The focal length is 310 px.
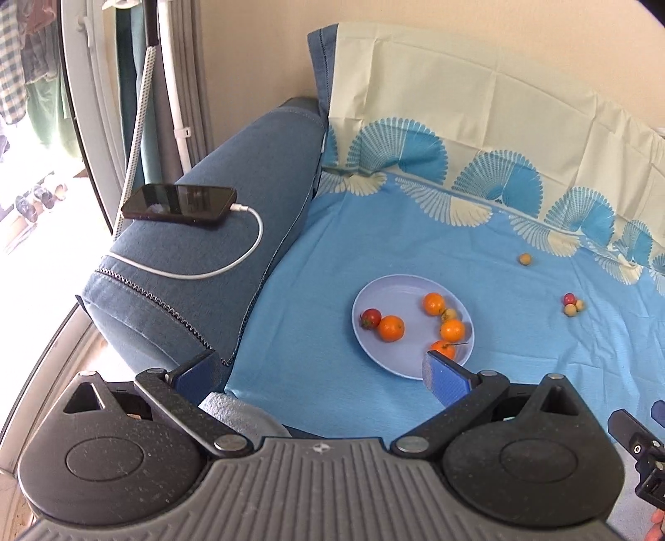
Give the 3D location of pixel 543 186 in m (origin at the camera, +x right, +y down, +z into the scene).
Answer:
(0.593, -0.251, 0.658)

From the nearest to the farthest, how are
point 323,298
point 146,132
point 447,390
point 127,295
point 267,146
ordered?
point 447,390 → point 127,295 → point 323,298 → point 267,146 → point 146,132

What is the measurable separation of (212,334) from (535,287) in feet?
2.007

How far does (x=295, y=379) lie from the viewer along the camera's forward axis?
38.8 centimetres

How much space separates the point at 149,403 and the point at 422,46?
806 millimetres

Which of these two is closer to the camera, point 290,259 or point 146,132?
point 290,259

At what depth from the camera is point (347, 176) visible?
746 millimetres

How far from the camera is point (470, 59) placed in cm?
53.9

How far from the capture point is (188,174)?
1.460 ft

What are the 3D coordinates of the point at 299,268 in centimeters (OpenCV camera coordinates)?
(-4.2, -1.7, 51.4)

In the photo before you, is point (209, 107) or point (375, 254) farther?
point (209, 107)

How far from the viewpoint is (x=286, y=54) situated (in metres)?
0.760

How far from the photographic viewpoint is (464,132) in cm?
64.1

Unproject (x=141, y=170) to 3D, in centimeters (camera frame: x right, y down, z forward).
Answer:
(-53.9, -32.0, 76.0)

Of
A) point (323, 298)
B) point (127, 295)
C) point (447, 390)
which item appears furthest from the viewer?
point (323, 298)

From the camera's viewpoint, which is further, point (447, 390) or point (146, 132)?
point (146, 132)

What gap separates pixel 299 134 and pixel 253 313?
1.412 feet

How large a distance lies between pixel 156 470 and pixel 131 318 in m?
0.270

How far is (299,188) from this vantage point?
58.8 cm

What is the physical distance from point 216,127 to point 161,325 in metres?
0.958

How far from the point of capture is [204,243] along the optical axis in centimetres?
35.1

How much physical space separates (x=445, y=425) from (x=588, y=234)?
0.971 metres

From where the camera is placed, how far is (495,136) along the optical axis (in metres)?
0.627
